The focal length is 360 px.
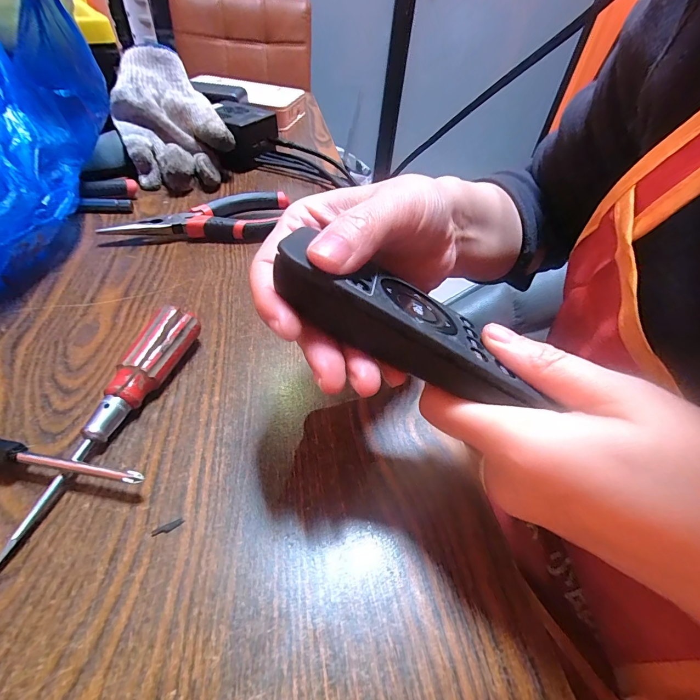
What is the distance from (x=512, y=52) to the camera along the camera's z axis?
1819mm

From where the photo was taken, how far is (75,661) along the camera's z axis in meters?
0.124

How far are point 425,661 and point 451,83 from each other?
85.77 inches

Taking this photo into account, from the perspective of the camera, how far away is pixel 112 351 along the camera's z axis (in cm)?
22.0

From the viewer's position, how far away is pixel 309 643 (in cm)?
13.3

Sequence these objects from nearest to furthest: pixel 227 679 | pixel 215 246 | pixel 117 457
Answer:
pixel 227 679 < pixel 117 457 < pixel 215 246

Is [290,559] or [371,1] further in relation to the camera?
[371,1]

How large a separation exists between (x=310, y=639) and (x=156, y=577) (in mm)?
65

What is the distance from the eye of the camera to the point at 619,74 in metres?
0.186

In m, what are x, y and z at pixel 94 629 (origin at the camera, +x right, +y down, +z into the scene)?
(-0.092, 0.101, 0.130)

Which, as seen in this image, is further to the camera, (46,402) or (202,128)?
(202,128)

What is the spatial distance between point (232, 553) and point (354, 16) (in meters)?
1.603

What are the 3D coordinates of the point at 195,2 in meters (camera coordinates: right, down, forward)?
(-0.457, -1.028, 1.068)

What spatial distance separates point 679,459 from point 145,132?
0.494m

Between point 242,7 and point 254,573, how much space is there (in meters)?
1.448

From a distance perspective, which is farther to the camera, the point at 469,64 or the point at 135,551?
the point at 469,64

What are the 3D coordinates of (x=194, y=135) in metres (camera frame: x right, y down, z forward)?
(-0.172, -0.238, 0.400)

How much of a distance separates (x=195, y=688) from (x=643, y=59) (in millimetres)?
324

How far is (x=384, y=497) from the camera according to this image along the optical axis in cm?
17.4

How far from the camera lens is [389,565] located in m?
0.153

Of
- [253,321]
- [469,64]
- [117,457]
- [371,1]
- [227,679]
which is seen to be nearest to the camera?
[227,679]

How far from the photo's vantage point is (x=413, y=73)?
61.23 inches

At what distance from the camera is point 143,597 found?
138 millimetres
